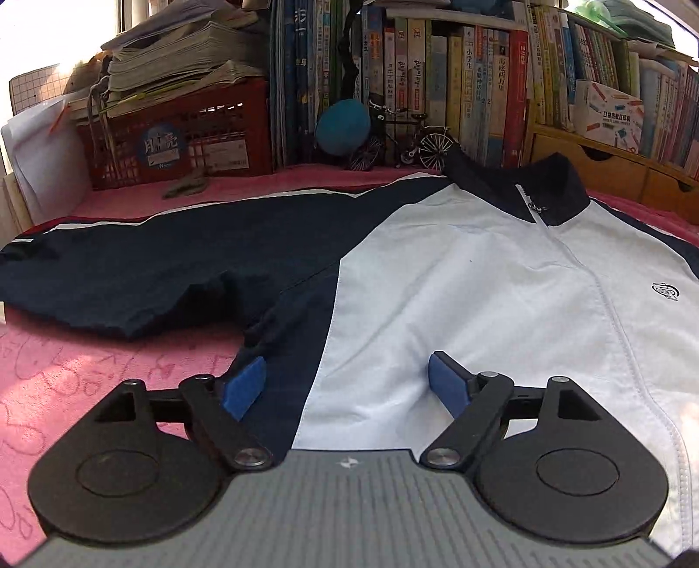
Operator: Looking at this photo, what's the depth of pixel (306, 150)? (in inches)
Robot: It's roughly 16.7 in from the lens.
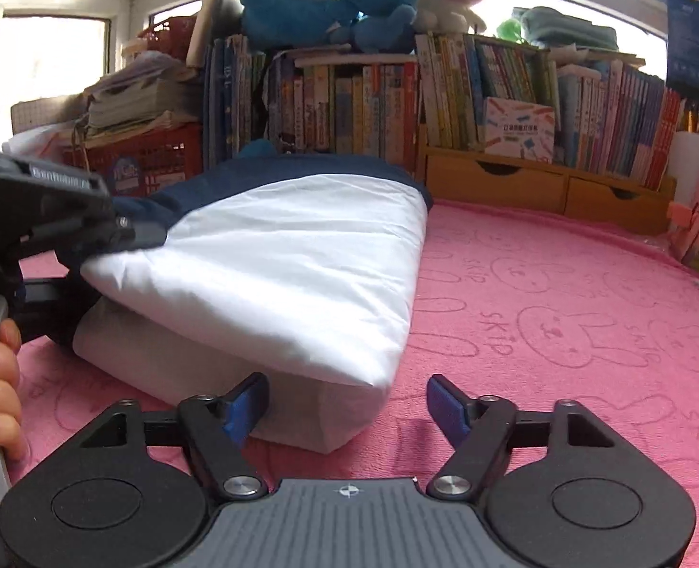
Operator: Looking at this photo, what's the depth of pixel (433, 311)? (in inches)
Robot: It's roughly 9.9 in from the lens.
